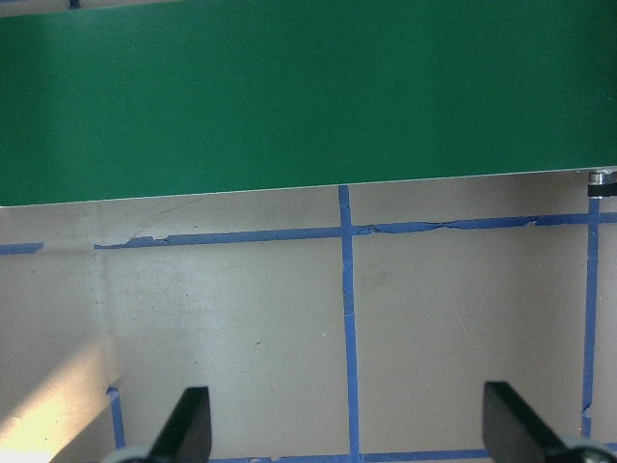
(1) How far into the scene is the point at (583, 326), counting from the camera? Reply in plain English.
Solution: Somewhere near 17.4 in.
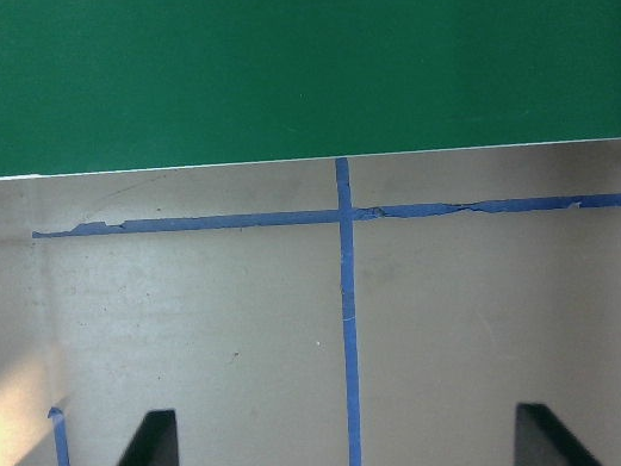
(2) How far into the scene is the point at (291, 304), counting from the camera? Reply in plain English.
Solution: Somewhere near 17.6 in.
